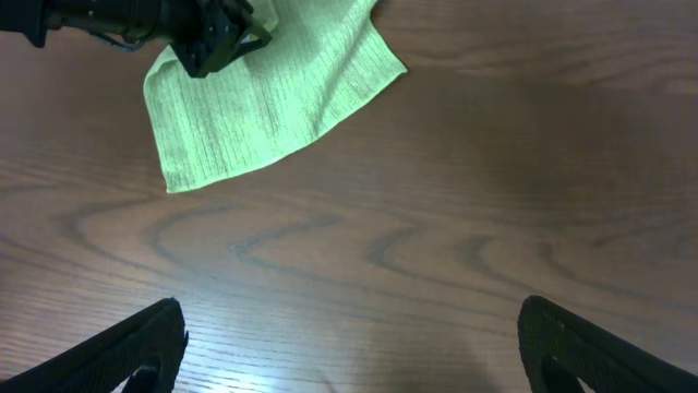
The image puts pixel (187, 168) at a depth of 38.4 cm.
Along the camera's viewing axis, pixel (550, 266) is 35.2 cm out.
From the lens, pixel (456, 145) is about 37.9 cm away.
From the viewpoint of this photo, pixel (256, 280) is 36.0 cm away.
